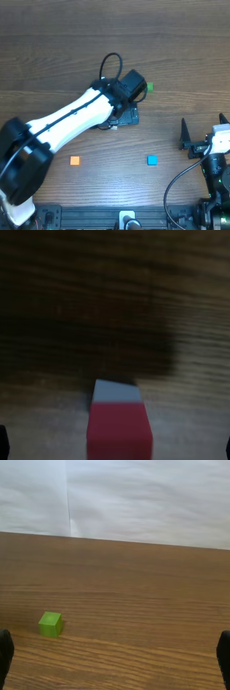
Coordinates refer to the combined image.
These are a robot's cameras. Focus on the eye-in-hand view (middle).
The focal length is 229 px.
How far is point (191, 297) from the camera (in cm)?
12.1
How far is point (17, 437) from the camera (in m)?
0.145
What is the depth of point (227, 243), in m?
0.114
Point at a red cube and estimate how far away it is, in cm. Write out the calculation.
Pixel: (120, 430)
Endpoints: (87, 431), (151, 431)
Span in the image = 151 − 87 = 64 px
Physical span ≈ 2.4 cm
Depth = focal length × physical span / span in the image = 229 × 2.4 / 64 = 8.6 cm
